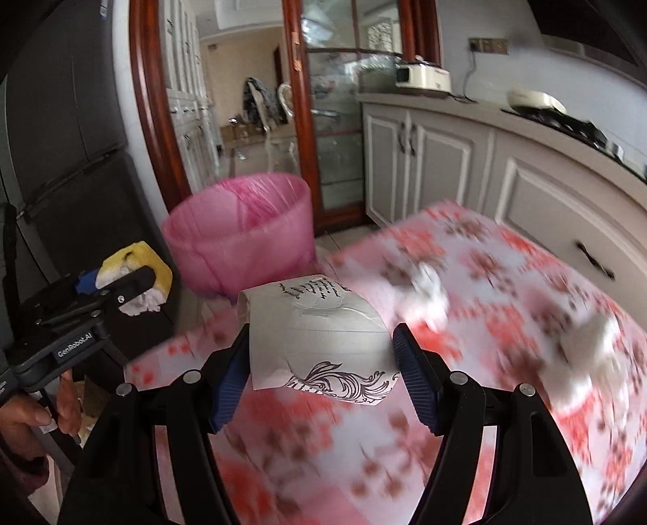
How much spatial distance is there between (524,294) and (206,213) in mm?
536

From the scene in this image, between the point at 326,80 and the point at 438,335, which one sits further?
the point at 326,80

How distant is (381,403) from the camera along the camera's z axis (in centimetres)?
18.5

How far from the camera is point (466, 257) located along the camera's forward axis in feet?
1.052

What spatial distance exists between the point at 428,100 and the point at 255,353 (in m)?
0.851

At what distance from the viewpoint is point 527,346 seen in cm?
19.6

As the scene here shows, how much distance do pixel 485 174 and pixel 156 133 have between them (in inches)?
52.20

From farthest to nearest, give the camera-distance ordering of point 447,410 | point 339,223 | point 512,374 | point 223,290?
point 339,223 > point 223,290 > point 512,374 > point 447,410

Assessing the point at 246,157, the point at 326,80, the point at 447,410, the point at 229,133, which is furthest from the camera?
the point at 229,133

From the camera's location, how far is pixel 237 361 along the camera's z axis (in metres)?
0.086

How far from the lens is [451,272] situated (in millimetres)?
299

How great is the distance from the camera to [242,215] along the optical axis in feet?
1.555

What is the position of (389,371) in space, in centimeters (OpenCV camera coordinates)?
(2.9, 4.8, 10.5)

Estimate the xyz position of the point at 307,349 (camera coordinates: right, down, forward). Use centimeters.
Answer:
(-0.7, 3.3, 9.5)

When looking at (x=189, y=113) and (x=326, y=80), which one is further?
(x=189, y=113)

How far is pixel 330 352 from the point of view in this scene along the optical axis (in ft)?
0.322

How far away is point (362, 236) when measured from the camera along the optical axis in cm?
144.7

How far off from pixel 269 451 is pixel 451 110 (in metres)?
0.826

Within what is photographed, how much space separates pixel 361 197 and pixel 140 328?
1436mm

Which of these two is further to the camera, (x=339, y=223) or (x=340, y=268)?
(x=339, y=223)

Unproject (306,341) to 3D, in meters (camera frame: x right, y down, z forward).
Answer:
(-0.008, 0.030, 0.096)

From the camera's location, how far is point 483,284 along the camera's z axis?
0.276 m

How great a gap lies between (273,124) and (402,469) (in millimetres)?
2836
